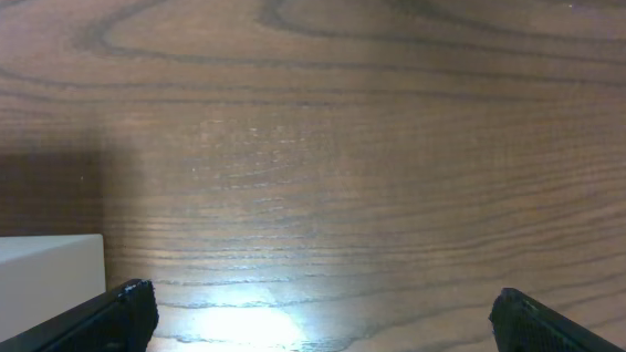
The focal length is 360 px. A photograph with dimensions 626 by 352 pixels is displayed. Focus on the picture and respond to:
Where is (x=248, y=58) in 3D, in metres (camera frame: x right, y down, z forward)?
(-0.046, -0.084, 0.258)

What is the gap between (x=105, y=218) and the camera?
0.269m

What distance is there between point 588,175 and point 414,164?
0.386 ft

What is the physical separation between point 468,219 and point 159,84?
0.240 m

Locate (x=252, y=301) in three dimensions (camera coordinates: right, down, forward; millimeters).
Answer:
(-43, 91, 259)

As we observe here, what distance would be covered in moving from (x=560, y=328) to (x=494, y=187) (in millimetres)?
190

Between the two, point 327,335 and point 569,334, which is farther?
point 327,335

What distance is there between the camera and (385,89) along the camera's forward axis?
0.817 ft

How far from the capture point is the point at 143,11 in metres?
0.264

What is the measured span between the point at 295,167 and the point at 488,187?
5.27 inches

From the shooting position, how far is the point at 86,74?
269 mm

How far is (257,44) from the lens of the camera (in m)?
0.257

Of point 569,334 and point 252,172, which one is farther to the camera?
point 252,172

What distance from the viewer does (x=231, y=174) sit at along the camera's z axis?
26.0cm

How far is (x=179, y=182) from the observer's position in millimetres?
263

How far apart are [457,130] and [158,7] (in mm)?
231

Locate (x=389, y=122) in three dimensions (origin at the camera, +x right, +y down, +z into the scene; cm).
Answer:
(5.4, -3.7, 24.9)

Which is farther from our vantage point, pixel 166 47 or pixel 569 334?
pixel 166 47

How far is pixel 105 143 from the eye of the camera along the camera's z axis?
10.56 inches

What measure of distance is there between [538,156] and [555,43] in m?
0.077

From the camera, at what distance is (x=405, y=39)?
0.247 m
